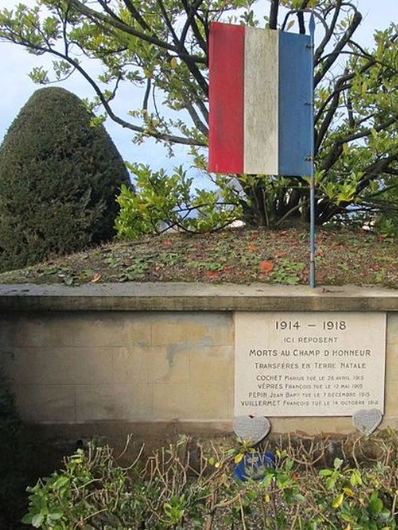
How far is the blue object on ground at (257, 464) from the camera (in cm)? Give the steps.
Edges: (233, 468), (276, 461)
Physical size ~ 22.5 cm
Size in pixels = sqrt((276 - 233)**2 + (468 - 461)**2) = 44 px
Focal length ~ 540 px
Distance from the camera = focal length * physical size / size in pixels = 540 * 22.5 / 44 = 276.1 cm
